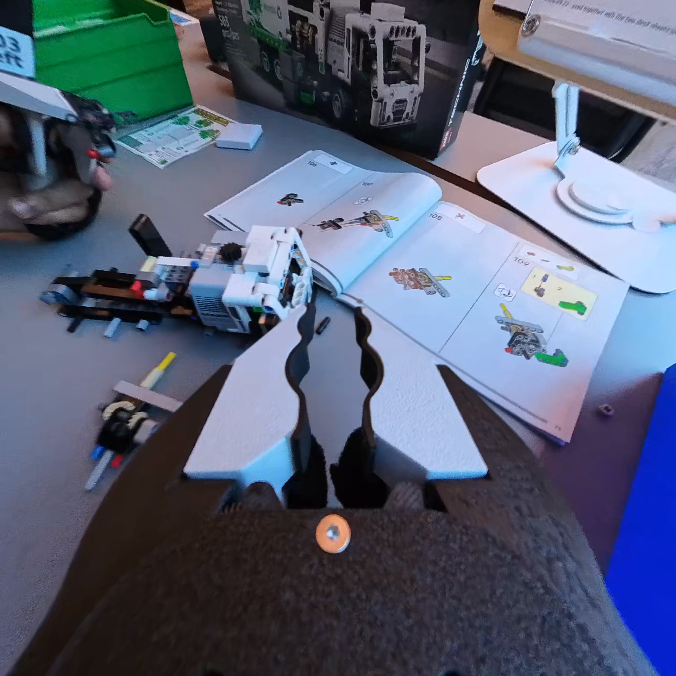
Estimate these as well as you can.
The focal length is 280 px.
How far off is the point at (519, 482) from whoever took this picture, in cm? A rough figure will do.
about 6 centimetres
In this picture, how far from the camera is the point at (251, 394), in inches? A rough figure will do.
about 3 inches
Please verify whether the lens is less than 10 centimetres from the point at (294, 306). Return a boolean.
false
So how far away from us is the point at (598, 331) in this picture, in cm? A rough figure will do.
about 23 centimetres
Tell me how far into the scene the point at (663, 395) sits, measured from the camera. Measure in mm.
about 195 millimetres
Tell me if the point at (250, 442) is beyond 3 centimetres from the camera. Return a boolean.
true
